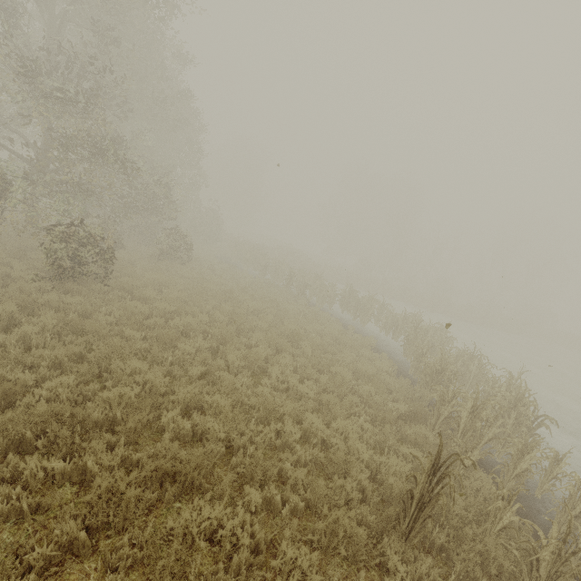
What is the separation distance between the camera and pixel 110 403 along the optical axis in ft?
17.7

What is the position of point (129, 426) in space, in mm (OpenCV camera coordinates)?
(-2568, 2163, 4629)

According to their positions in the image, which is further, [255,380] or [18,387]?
[255,380]

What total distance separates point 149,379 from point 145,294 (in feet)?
18.1

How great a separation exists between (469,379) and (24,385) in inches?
537

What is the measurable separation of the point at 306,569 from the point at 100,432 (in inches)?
156

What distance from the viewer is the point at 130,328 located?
27.0 ft

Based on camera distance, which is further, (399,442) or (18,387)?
(399,442)

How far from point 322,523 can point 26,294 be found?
9.59 metres

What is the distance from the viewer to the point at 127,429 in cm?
463

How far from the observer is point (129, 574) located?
336cm

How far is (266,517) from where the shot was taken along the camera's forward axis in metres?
4.45

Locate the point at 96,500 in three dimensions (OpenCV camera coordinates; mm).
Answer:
(-2494, 2704, 3738)

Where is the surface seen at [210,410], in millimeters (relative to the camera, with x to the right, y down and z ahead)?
(-1591, 2382, 5754)

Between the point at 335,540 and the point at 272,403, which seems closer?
the point at 335,540

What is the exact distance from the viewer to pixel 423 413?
27.8 feet

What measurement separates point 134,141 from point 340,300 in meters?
14.9

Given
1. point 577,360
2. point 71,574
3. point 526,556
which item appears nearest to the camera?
point 71,574

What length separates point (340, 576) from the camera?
3.77 metres

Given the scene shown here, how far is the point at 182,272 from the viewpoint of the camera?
1530 cm

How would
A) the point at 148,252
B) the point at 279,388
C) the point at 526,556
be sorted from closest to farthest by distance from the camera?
1. the point at 526,556
2. the point at 279,388
3. the point at 148,252
